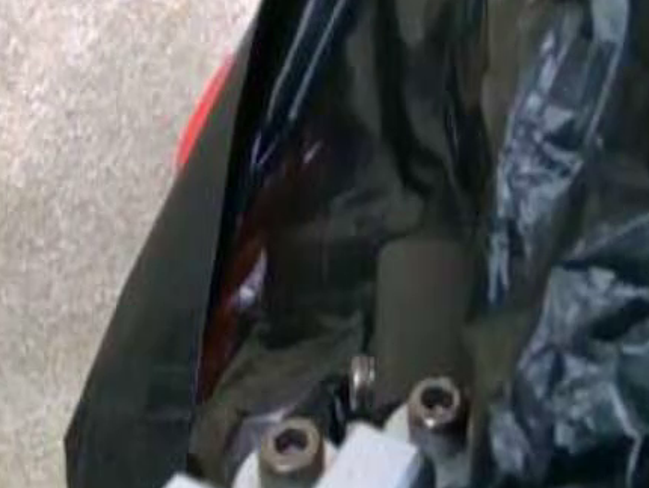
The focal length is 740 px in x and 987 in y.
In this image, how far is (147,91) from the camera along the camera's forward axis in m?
0.421

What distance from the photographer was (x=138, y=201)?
418 mm

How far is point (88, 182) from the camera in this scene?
40.3 centimetres

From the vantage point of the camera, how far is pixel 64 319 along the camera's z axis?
39.4 cm

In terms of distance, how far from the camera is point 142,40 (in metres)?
0.420

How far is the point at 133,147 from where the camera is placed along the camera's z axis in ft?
1.366

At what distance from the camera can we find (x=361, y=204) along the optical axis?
0.132 metres

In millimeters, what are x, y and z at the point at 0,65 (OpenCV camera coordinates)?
(-157, -66, 377)

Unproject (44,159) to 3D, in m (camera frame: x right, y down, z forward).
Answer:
(-0.141, -0.033, 0.390)

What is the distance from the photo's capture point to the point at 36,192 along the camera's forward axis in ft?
1.272

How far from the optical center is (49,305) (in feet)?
1.280

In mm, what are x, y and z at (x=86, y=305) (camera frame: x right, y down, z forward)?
(-123, 24, 401)
